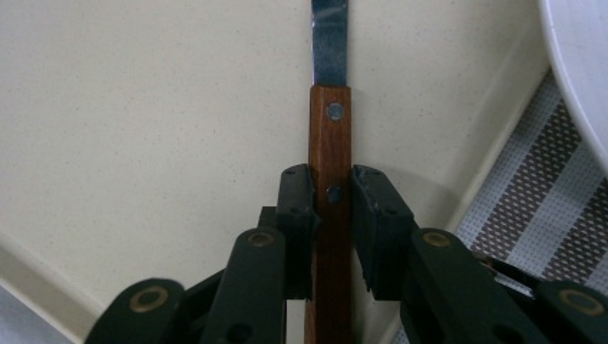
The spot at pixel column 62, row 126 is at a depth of 14.2 centimeters.
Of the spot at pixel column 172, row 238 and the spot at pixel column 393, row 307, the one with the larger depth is the spot at pixel column 172, row 238.
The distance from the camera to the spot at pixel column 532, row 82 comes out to 8.9 centimeters.
